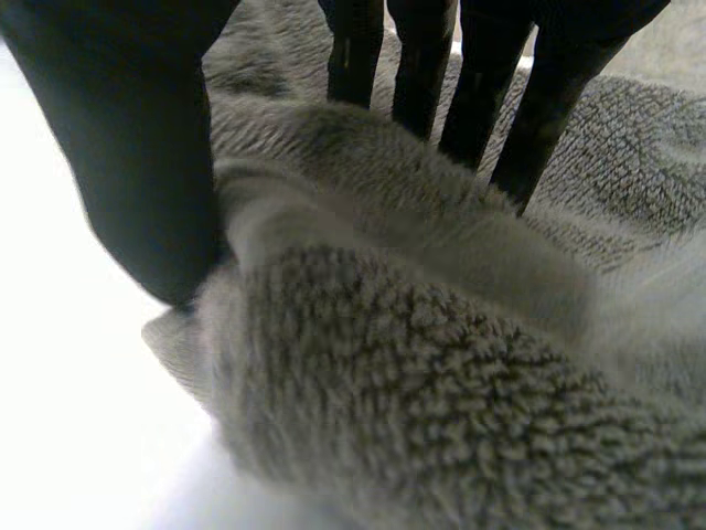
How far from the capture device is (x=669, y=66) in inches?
20.09

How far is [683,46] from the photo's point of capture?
1.629 feet

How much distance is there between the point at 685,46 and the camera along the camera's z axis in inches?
19.52
